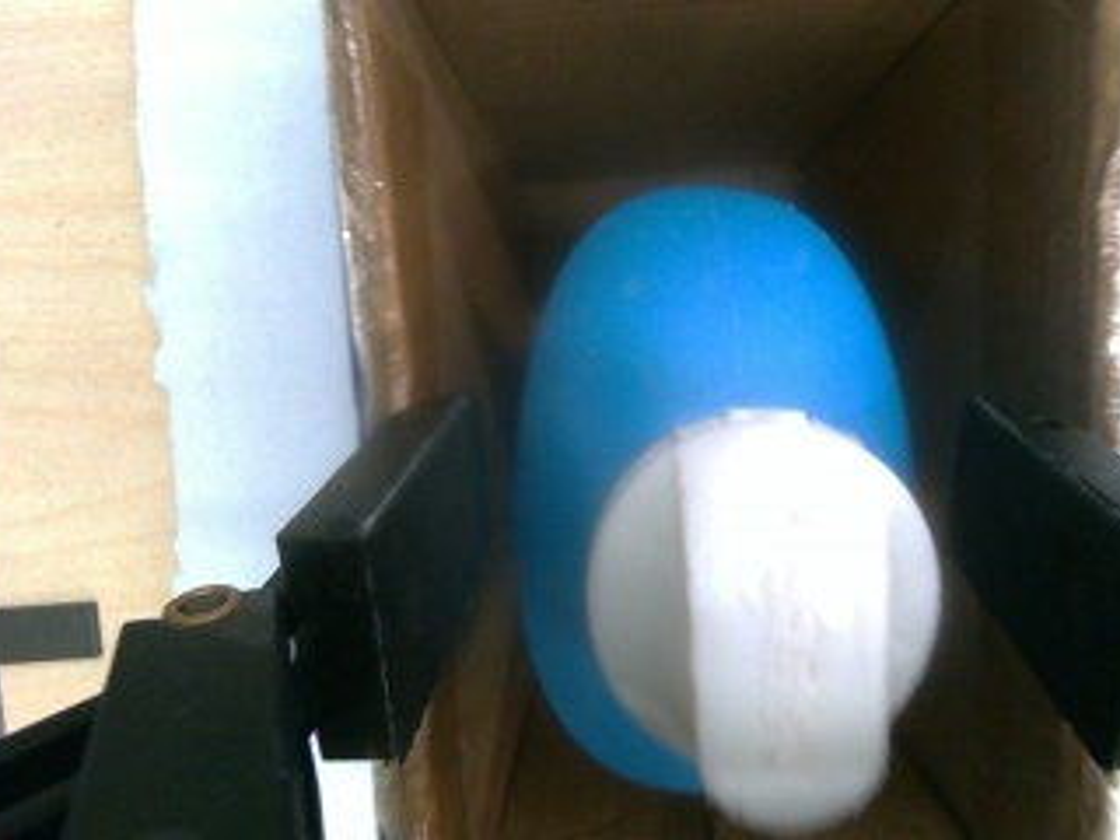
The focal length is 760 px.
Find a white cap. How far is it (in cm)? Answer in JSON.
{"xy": [764, 561], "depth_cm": 6.3}
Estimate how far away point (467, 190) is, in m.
0.155
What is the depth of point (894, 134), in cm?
15.8
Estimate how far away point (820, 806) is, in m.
0.062
